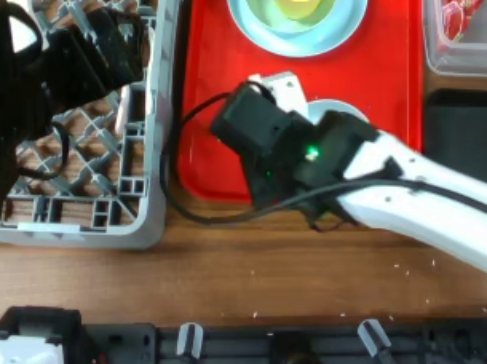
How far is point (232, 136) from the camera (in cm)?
63.9
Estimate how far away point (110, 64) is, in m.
0.610
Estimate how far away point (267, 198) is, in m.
0.739
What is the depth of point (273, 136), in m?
0.622
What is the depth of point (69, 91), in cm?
60.1
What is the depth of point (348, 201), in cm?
54.0
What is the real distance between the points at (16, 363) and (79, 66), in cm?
26.8
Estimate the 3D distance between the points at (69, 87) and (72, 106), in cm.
2.2
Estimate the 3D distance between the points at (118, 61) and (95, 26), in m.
0.035
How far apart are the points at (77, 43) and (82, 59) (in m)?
0.014
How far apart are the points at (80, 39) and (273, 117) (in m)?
0.173
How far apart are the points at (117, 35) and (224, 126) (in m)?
0.121
